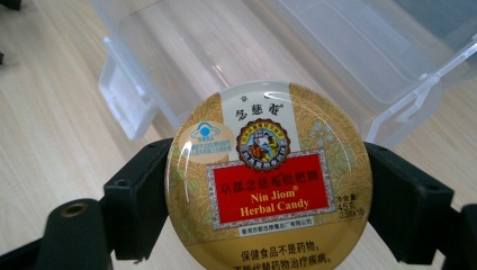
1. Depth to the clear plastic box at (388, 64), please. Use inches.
13 inches.
